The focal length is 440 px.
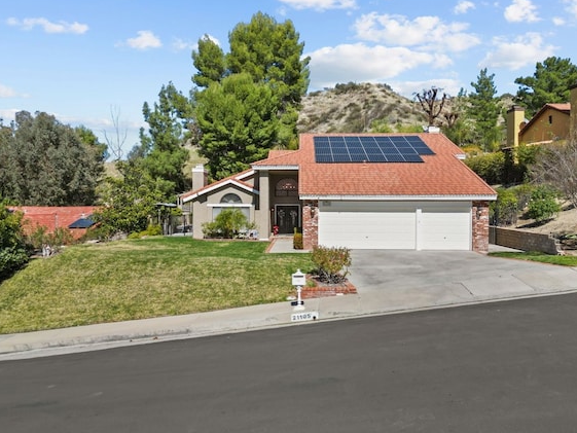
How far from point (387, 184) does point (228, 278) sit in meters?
10.6

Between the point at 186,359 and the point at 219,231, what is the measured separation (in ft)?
56.1

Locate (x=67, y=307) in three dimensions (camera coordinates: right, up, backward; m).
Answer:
(-6.53, -2.67, -13.21)

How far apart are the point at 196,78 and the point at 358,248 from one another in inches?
1298

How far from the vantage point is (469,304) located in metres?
11.8

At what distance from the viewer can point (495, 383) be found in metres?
6.76

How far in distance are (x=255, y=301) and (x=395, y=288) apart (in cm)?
430

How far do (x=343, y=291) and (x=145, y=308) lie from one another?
574 cm

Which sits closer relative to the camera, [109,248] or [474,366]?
[474,366]

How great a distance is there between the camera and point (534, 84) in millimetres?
51337

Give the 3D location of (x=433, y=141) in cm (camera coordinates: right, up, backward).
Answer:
(930, 482, -2818)

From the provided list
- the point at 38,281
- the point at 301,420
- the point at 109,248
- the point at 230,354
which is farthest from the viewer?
the point at 109,248

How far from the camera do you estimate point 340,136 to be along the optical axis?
29.7m

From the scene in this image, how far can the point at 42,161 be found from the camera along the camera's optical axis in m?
45.1

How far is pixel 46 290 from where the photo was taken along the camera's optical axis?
14.4 meters

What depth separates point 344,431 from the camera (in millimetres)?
5561

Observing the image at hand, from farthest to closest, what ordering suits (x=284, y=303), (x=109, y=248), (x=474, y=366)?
1. (x=109, y=248)
2. (x=284, y=303)
3. (x=474, y=366)

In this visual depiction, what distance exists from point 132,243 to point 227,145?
65.6 ft

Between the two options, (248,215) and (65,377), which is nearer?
(65,377)

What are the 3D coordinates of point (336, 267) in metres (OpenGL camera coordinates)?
(1.49, -1.58, -13.62)

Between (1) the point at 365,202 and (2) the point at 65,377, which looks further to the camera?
(1) the point at 365,202

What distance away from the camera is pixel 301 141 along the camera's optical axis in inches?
1133

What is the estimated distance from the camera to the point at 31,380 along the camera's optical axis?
8238mm
